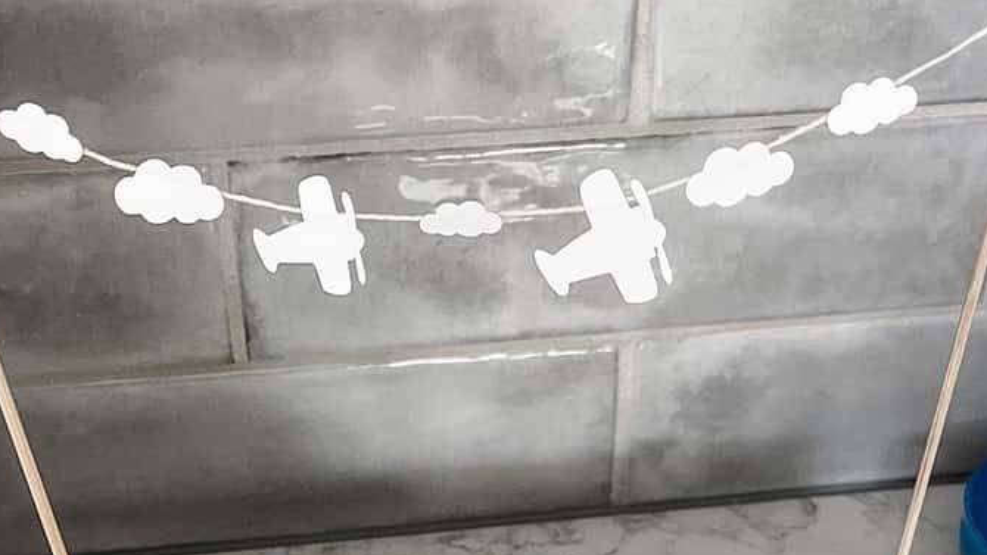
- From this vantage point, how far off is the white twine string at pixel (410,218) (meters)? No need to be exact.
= 0.67
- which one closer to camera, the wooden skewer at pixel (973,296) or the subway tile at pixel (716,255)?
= wooden skewer
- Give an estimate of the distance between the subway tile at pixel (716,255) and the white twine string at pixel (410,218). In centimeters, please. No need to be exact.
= 29
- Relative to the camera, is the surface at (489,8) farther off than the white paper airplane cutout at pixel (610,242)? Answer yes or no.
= Yes.
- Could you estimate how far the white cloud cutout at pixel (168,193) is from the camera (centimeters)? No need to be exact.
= 69
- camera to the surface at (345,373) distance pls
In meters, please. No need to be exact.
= 0.93
